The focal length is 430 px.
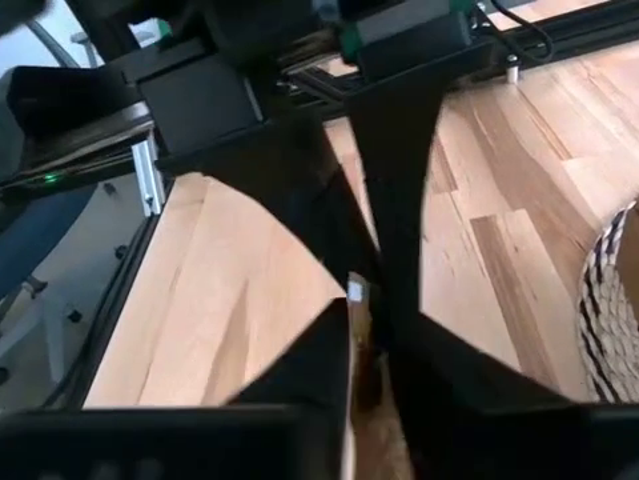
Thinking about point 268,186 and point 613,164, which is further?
point 613,164

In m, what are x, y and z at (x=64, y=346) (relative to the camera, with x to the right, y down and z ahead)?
(-0.913, 0.380, 1.565)

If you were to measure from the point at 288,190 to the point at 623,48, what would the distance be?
0.523 meters

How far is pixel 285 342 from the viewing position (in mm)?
317

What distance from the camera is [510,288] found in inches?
11.45

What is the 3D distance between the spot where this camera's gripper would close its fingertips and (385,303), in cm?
0.6

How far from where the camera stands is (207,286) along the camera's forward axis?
0.385 m

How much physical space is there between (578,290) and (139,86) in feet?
0.926

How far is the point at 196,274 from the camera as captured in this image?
1.316 ft

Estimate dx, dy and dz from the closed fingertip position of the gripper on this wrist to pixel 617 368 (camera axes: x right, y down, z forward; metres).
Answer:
(0.150, 0.052, 0.121)

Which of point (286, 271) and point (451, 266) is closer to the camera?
point (451, 266)

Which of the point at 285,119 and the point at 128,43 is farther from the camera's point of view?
the point at 128,43

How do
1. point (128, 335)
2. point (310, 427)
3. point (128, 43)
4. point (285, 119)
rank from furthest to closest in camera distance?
point (128, 43), point (128, 335), point (285, 119), point (310, 427)

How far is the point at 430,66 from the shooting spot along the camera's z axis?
83 millimetres

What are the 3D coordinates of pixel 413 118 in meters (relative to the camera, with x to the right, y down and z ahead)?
(0.020, -0.026, 0.090)

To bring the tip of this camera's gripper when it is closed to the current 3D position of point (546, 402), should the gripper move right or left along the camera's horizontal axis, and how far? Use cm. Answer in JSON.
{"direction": "right", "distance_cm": 1.7}

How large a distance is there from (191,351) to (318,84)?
1.066 ft

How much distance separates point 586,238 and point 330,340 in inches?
11.46

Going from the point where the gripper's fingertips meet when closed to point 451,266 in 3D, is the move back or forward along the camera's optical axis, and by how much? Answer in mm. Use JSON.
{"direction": "forward", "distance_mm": 211}

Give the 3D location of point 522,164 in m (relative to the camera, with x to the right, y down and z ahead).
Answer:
(0.179, -0.066, 0.374)

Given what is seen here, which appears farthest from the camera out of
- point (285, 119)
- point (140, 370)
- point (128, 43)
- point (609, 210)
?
point (128, 43)

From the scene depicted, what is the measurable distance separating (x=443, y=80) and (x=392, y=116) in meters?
0.012

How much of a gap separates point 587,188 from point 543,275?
3.77 inches

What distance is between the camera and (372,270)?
0.114m

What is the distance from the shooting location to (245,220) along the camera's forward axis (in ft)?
1.432

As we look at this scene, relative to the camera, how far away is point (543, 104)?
42.6cm

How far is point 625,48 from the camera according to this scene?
0.453 metres
